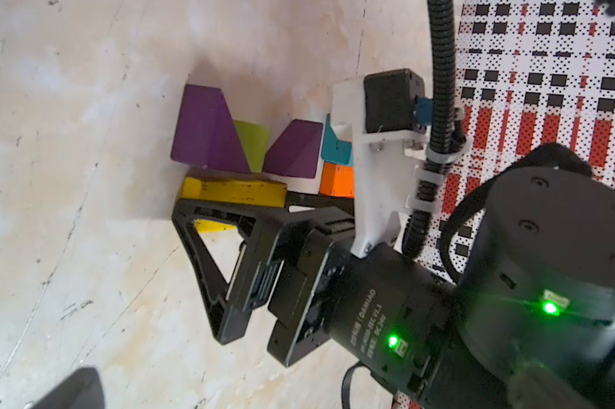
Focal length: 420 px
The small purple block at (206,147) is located 6.1 in from the end effector's fingertips.
